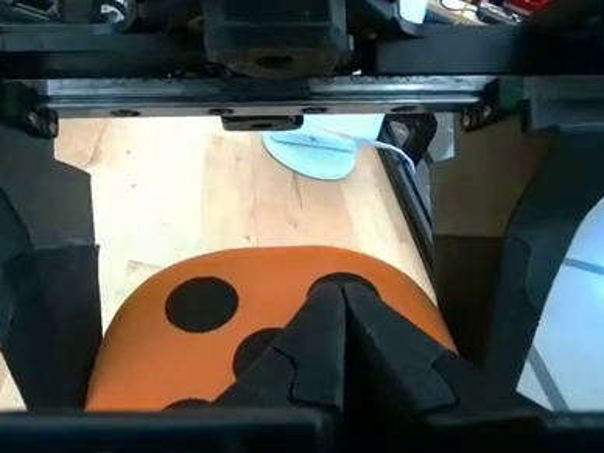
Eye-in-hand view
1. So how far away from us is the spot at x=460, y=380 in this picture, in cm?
Somewhere near 6.4 cm.
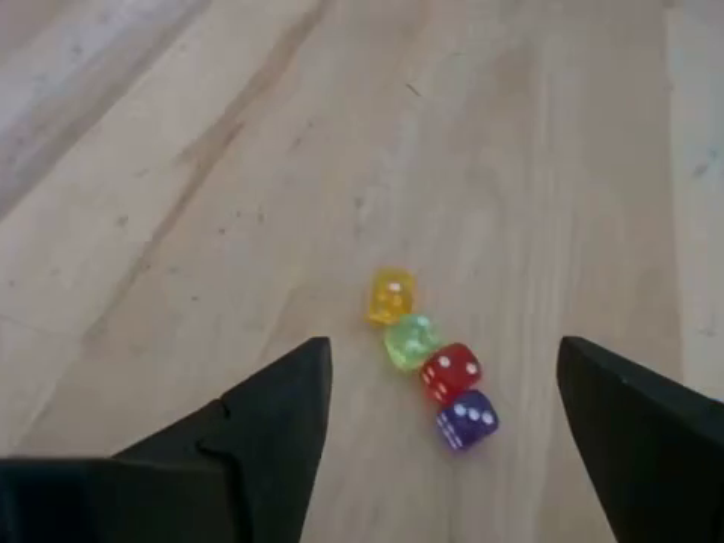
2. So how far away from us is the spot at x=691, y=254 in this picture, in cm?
Somewhere near 19.7 cm.
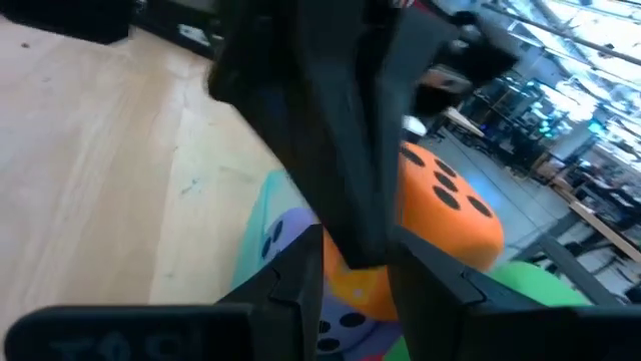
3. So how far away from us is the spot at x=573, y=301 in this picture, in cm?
Somewhere near 13.5 cm.
